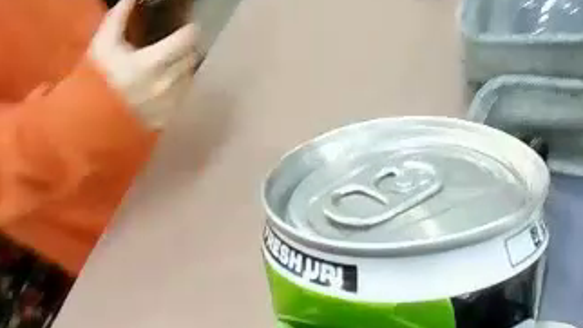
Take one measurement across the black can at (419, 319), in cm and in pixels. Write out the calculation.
Physical size ≈ 4.4 cm
Endpoints: (279, 319), (533, 319)
Size in the image = 533 − 279 = 254 px
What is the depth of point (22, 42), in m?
0.616
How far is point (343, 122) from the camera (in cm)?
62.5
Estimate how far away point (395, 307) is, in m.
0.099
